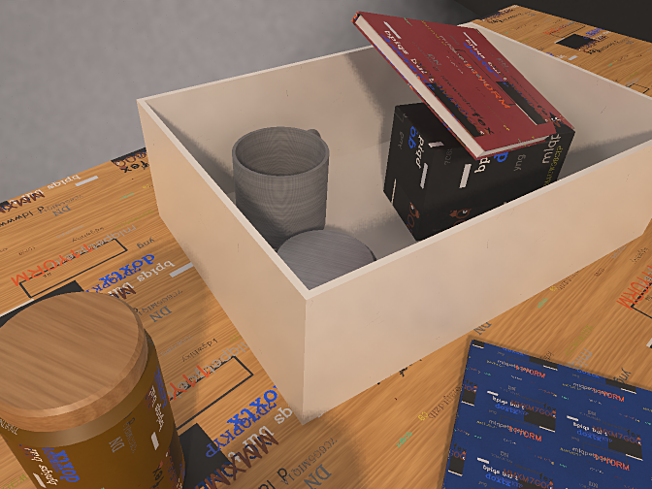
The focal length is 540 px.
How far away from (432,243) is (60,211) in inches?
14.77

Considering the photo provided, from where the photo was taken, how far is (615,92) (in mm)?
492

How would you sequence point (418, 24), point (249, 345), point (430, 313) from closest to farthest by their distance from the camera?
point (430, 313) < point (249, 345) < point (418, 24)

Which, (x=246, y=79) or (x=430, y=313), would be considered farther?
(x=246, y=79)

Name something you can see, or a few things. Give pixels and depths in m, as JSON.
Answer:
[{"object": "mug", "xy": [281, 195], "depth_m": 0.441}, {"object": "jar", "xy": [82, 396], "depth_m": 0.214}, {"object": "book", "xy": [463, 82], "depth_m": 0.411}]

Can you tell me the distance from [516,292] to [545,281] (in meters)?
0.04

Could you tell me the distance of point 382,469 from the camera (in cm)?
33.4

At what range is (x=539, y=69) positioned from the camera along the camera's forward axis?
546mm

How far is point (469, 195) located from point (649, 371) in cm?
19.0

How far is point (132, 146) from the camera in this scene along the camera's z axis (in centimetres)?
235.9

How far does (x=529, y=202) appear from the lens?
352 millimetres

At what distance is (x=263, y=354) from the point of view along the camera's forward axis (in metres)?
0.37

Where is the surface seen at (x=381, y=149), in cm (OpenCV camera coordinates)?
(6.3, -10.7, 61.5)

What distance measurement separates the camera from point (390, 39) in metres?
0.38

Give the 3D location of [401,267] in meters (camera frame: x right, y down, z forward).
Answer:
(0.043, 0.013, 0.309)

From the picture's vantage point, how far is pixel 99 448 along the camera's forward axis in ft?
0.75

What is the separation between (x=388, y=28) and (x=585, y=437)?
0.31 m

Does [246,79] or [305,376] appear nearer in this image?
[305,376]
